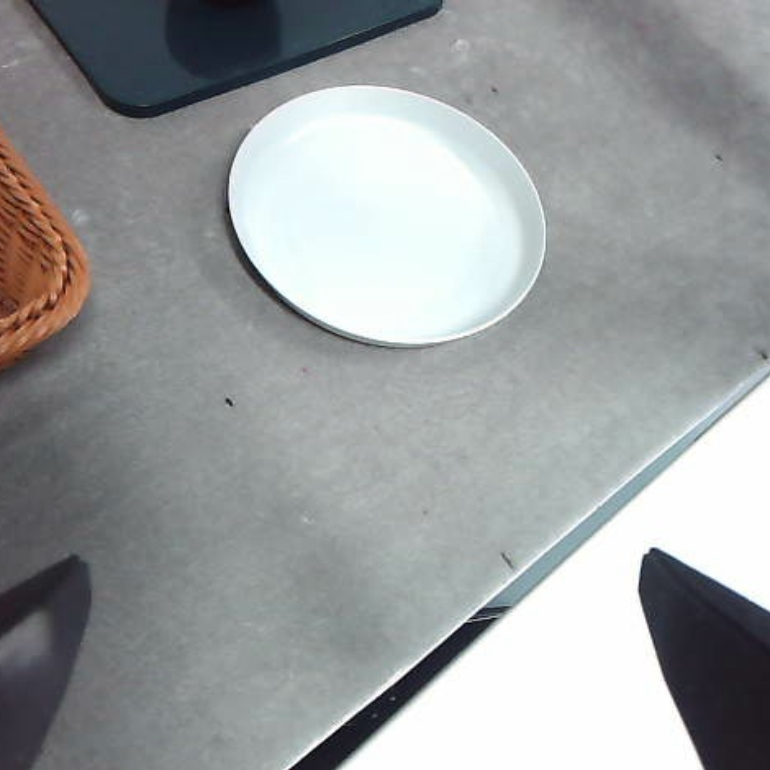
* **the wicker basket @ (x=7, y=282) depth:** 360 mm
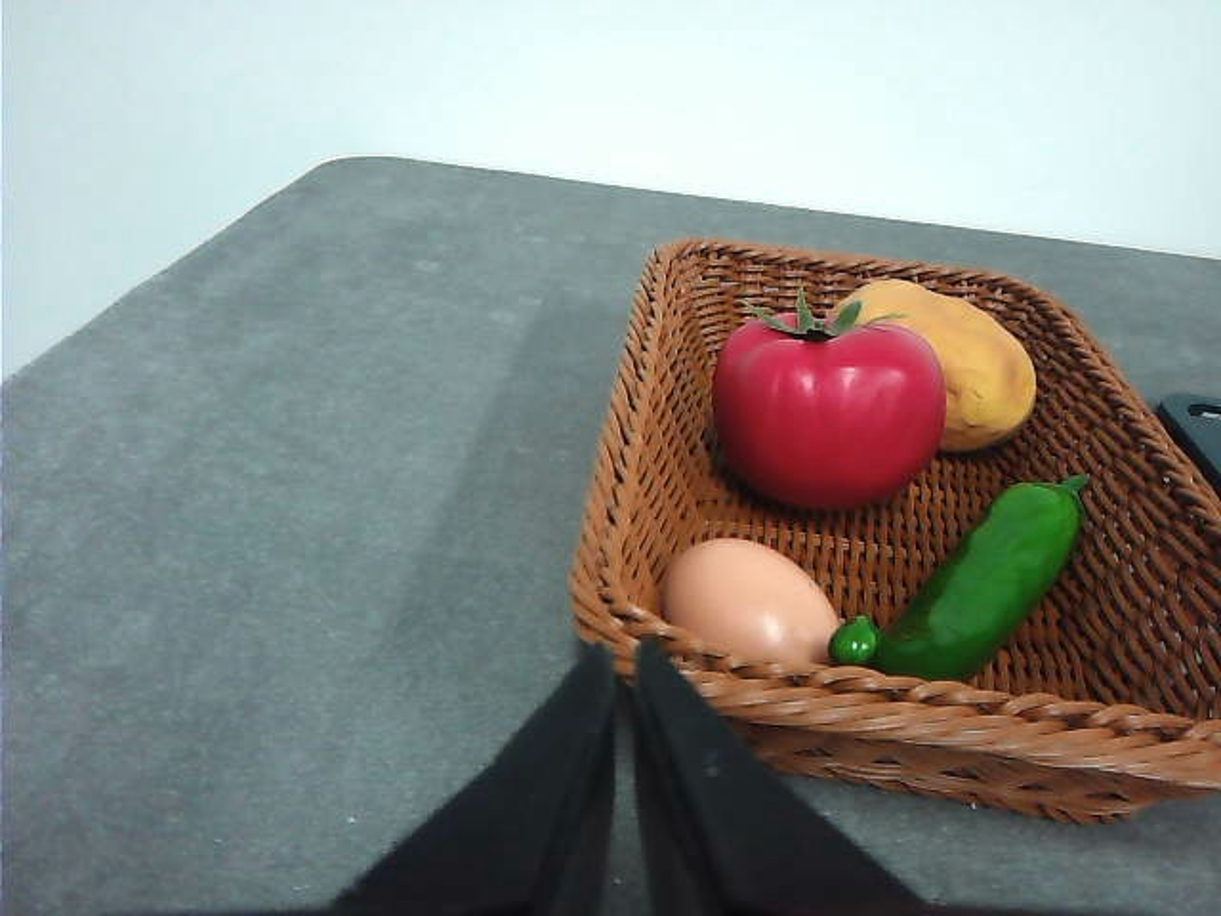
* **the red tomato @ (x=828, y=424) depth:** 299 mm
